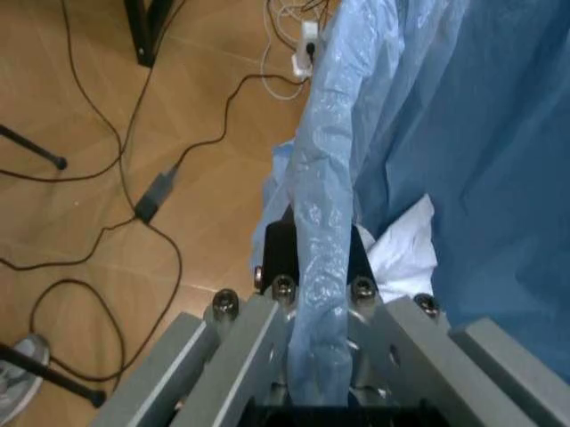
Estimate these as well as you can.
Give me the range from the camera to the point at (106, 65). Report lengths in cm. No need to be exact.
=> 113 cm
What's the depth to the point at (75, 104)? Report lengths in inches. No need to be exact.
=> 41 in
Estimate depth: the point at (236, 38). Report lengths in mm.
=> 1306 mm
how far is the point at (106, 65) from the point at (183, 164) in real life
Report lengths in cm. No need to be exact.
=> 46 cm
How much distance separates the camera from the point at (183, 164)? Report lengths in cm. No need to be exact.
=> 104 cm
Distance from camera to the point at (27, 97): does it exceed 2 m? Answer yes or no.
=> no
